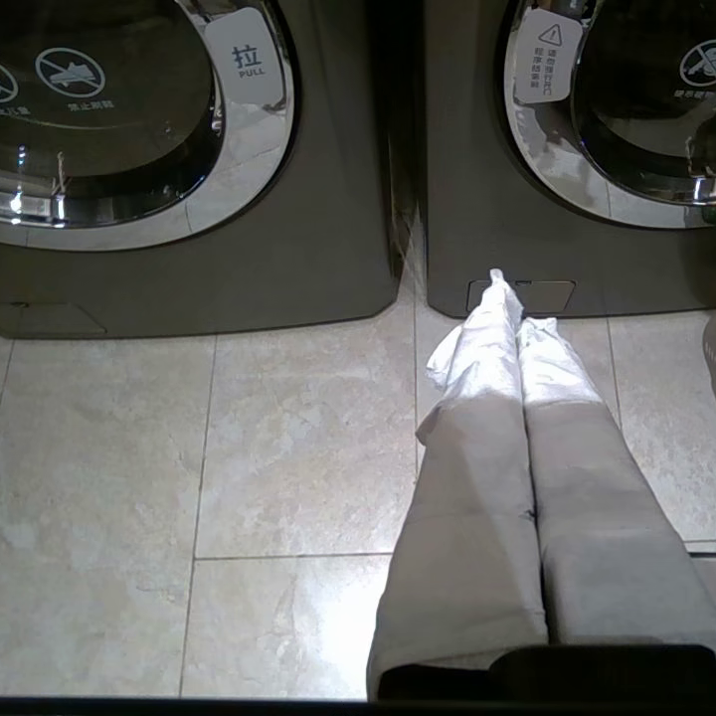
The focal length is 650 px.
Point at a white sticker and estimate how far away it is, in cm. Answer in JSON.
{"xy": [549, 33], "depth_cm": 56.8}
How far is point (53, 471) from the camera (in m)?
1.03
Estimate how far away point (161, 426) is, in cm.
106.2
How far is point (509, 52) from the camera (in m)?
0.59
